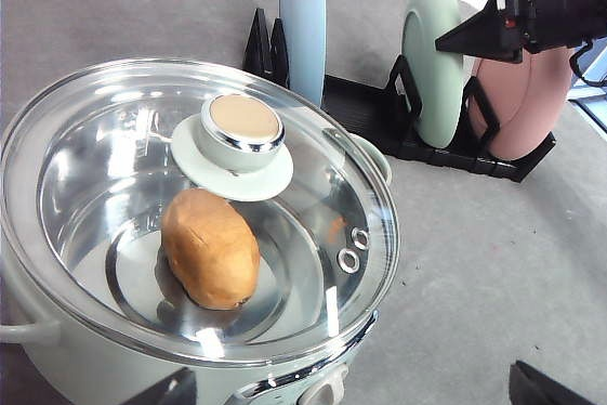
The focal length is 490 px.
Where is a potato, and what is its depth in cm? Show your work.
Position in the image: (208, 240)
Endpoints: (175, 196), (244, 300)
Span in pixels = sqrt((244 - 175)^2 + (300 - 196)^2) = 125 px
True span ≈ 8.7 cm
Depth = focal length * true span / span in pixels = 490 * 8.7 / 125 = 34.1 cm
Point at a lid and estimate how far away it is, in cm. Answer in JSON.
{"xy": [92, 175], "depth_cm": 33.9}
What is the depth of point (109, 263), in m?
0.353
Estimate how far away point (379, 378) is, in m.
0.442
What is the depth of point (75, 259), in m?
0.337
